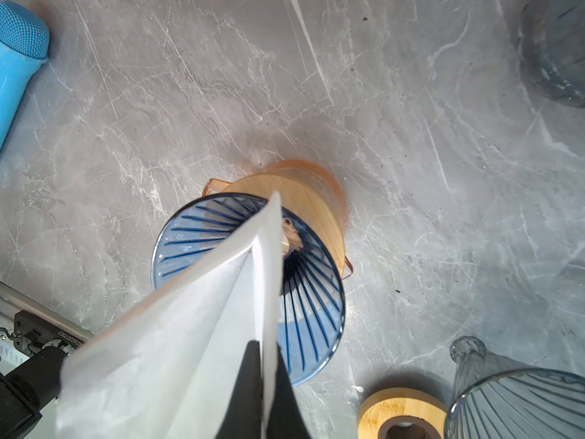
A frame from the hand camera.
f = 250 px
- the spot at x=421, y=14 vs the spot at x=118, y=213, which is further away
- the spot at x=118, y=213
- What depth would a depth sensor at the camera report for the spot at x=358, y=109?
- Estimated at 23.1 centimeters.
- Compute the norm of the vector from the spot at x=547, y=418 to the spot at x=511, y=283.
- 9.5 centimeters or so.
- Check: the spot at x=547, y=418 nearer than 50 centimeters to camera? (yes/no)
- yes
- The spot at x=256, y=111 is how far from the camera?
- 24.1 centimeters, roughly.
- How far into the scene is the spot at x=511, y=283, counting from the camera?
- I'd say 25.2 centimeters.
- How far is the spot at x=421, y=14 located from the spot at x=118, y=213?
- Roughly 36.5 centimeters in a straight line.
